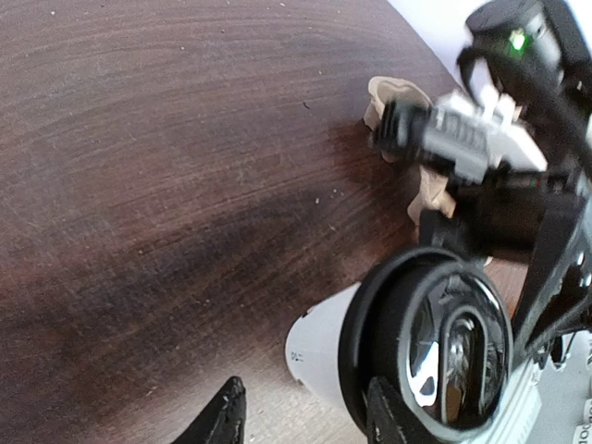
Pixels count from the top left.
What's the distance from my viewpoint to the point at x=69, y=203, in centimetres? 16.2
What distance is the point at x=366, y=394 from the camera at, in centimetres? 9.4
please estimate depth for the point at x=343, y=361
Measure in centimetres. 9.8
